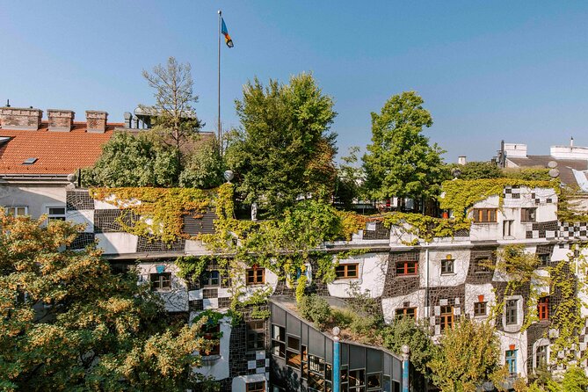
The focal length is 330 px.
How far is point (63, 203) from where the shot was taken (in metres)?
14.2

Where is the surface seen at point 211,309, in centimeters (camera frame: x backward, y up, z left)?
(-1387, -472, 343)

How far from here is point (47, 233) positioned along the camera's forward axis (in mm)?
10758

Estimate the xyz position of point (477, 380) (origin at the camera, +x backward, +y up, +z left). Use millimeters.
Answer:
(-13836, -7621, -7603)

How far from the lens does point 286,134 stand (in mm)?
14438

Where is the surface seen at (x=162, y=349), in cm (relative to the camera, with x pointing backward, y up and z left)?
(-975, -447, 385)

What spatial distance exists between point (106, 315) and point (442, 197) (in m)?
15.2

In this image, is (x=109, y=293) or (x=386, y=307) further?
(x=386, y=307)

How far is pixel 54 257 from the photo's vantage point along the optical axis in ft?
33.2

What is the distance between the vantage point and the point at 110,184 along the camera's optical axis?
43.3 feet

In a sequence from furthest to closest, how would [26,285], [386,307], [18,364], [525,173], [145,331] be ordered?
[525,173] → [386,307] → [145,331] → [26,285] → [18,364]

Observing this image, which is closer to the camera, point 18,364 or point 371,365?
point 18,364

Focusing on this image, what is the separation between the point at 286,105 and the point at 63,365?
11652mm

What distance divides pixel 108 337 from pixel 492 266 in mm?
16529

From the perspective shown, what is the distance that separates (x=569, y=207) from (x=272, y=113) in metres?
16.0

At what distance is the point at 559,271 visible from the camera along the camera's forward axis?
56.8 feet

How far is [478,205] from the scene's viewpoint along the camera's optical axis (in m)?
16.4

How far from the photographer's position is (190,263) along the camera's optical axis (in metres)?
13.6

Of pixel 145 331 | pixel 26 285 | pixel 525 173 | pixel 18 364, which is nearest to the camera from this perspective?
pixel 18 364

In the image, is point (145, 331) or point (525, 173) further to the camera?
point (525, 173)

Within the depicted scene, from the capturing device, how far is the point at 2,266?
9.89 m

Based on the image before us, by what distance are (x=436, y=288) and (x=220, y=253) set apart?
10.4 meters

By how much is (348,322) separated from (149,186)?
9603 mm
